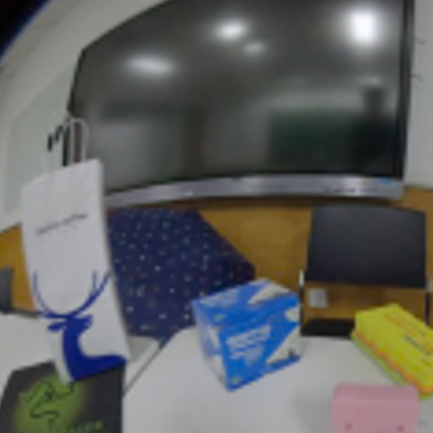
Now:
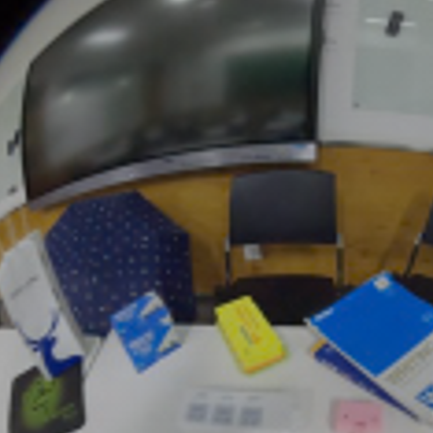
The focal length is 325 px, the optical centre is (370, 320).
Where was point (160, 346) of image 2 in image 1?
[274, 354]
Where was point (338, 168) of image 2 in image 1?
[419, 212]
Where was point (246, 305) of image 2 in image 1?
[398, 313]
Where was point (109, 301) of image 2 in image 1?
[155, 319]
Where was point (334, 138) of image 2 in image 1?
[418, 180]
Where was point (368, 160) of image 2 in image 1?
out of view
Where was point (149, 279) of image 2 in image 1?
hidden
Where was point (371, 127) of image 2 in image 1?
out of view
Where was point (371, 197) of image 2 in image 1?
out of view
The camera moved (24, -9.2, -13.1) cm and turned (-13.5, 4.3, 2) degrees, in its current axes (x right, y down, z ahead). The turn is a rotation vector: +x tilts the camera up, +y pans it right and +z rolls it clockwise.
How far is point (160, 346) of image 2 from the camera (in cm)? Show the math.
Same point in image 1: (274, 354)
Lens distortion: too large to triangulate
Estimated depth ≈ 50.5 cm
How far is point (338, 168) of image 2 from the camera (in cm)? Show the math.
Same point in image 1: (419, 212)
Lens distortion: too large to triangulate
Estimated depth ≈ 133.5 cm
